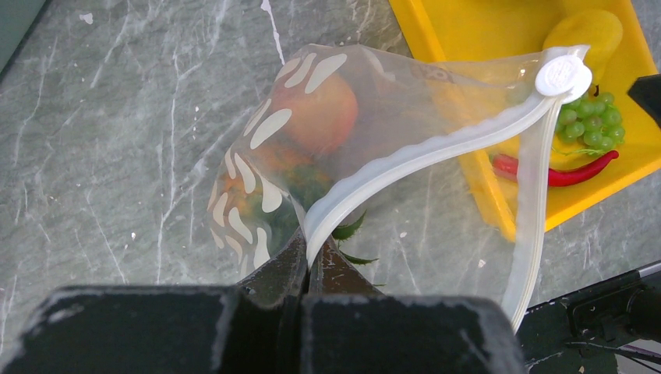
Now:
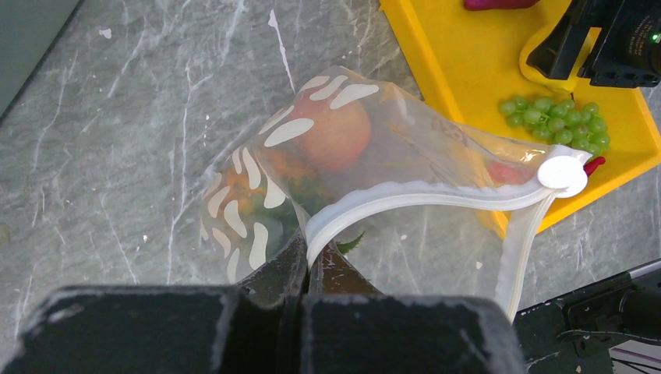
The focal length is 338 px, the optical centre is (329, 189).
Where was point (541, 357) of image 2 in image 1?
[543, 357]
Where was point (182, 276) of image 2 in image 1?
[173, 274]
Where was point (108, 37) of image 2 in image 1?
[90, 22]
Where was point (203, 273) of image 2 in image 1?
[194, 272]
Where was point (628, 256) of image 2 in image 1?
[638, 254]
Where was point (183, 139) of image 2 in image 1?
[171, 131]
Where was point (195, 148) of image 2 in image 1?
[184, 141]
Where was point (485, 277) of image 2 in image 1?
[488, 276]
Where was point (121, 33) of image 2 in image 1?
[104, 18]
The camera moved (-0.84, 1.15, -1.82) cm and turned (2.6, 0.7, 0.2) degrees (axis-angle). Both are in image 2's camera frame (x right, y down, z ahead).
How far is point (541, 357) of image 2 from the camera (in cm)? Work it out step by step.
Match in image 1: (543, 357)
Lens distortion: small
With the camera's turn undone = (543, 357) rotated by (-2.6, -0.7, -0.2) degrees = (543, 374)
Parallax in y = 374 − 357 = 17 px
Pixels from centre = 374 − 189 = 185 px
Depth = (focal length × move down − pixels from centre × move ahead) / parallax = (338 × 1.15 − 185 × (-1.82)) / 17 = (388.7 − (-336.7)) / 17 = 725.4 / 17 = 42.7 cm
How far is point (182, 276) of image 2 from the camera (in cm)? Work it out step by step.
Match in image 1: (173, 274)
Lens distortion: small
With the camera's turn undone = (173, 274) rotated by (-2.6, -0.7, -0.2) degrees = (166, 292)
Parallax in x = 166 − 182 = -16 px
Pixels from centre = 166 − 329 = -163 px
Depth = (focal length × move right − pixels from centre × move ahead) / parallax = (338 × (-0.84) − (-163) × (-1.82)) / (-16) = (-283.92 − 296.66) / (-16) = -580.58 / (-16) = 36.3 cm
